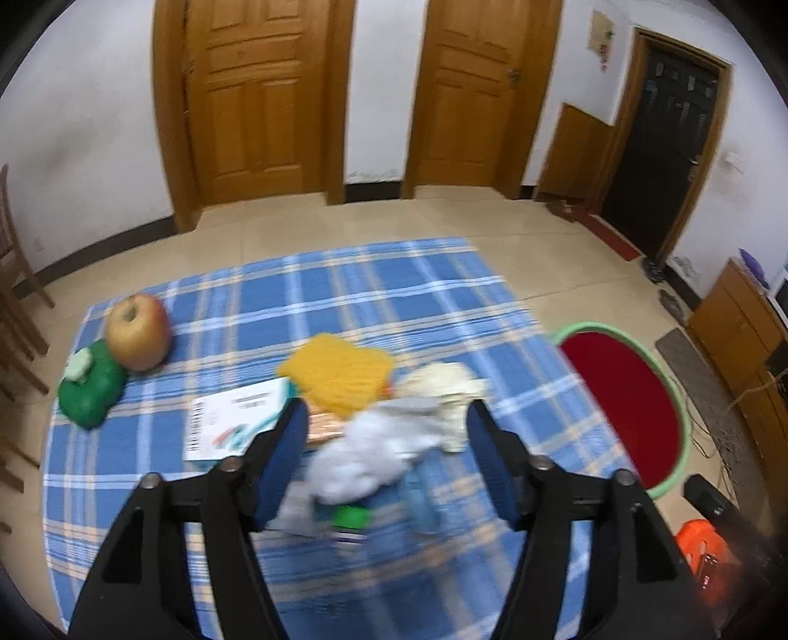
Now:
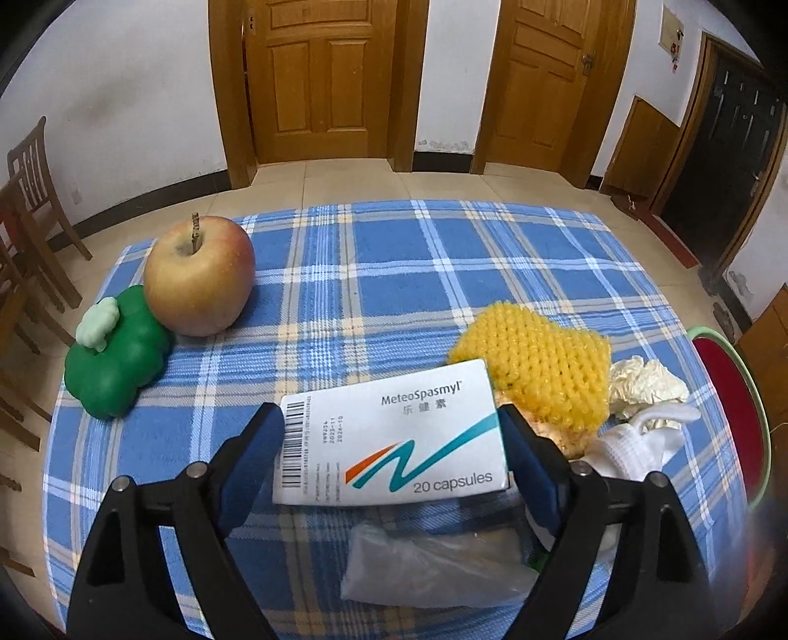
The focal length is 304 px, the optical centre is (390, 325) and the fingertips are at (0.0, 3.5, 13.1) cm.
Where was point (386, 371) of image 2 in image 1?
[245, 385]
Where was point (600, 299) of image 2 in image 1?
[433, 316]
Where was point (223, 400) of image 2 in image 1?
[157, 409]
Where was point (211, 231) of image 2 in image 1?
[141, 304]
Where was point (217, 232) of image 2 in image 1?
[145, 305]
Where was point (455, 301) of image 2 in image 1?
[299, 334]
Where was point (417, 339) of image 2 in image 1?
[268, 363]
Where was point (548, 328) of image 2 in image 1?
[345, 350]
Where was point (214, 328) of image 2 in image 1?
[150, 365]
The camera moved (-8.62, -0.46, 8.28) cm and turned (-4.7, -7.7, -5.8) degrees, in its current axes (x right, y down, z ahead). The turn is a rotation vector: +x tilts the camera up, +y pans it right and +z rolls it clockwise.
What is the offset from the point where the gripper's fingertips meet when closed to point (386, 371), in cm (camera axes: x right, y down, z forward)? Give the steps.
In image 1: (245, 385)
Lens distortion: too large to triangulate
Depth ≈ 15.5 cm
Right of the camera = (x - centre x) * depth / focal length = (386 - 390) * 15.5 / 304 = -0.2 cm
Down from the camera = (y - centre y) * depth / focal length = (371 - 325) * 15.5 / 304 = 2.3 cm
From the fingertips = (right, down, depth) - fingertips = (-0.2, 2.3, 15.5) - (0.0, 3.5, 13.1) = (-0.2, -1.2, 2.4) cm
Between the fingers? no
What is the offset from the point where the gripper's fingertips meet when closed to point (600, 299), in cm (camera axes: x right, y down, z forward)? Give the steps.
In image 1: (433, 316)
Lens distortion: too large to triangulate
Depth ≈ 20.2 cm
Right of the camera ≈ 17.0 cm
Down from the camera ≈ -2.1 cm
From the fingertips = (right, down, depth) - fingertips = (17.0, -2.1, 20.2) - (0.0, 3.5, 13.1) = (17.0, -5.6, 7.1) cm
Between the fingers? no
